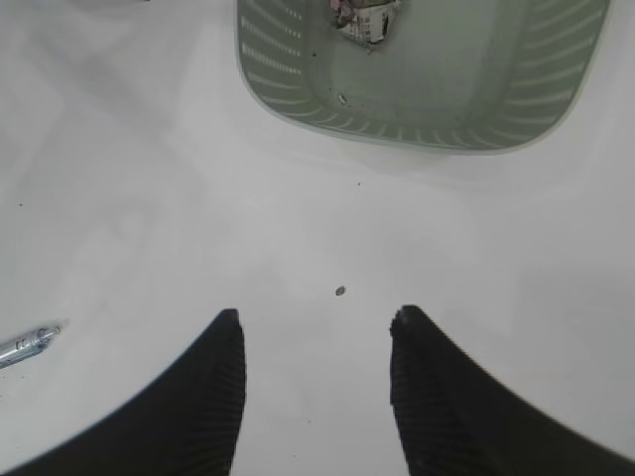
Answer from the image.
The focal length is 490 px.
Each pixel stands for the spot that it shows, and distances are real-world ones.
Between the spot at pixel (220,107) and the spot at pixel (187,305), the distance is 0.14 m.
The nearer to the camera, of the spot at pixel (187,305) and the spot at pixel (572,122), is the spot at pixel (572,122).
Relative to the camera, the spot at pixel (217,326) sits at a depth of 0.11 m.
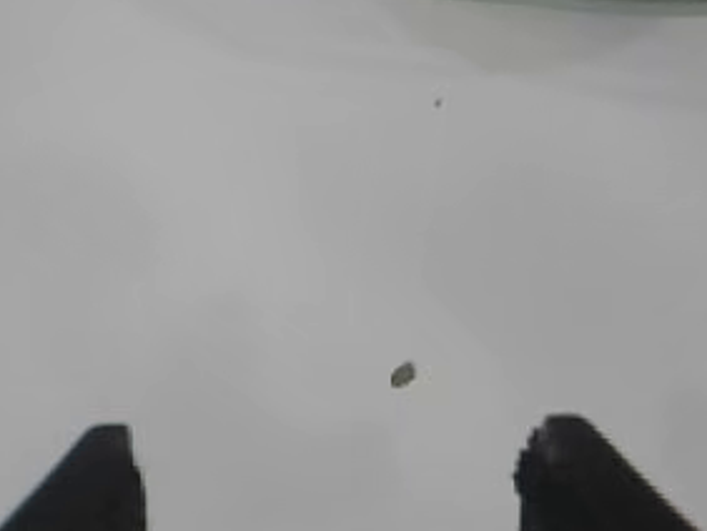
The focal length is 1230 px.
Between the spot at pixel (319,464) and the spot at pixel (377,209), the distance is 0.07 m.
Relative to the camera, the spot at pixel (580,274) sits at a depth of 0.31 m.
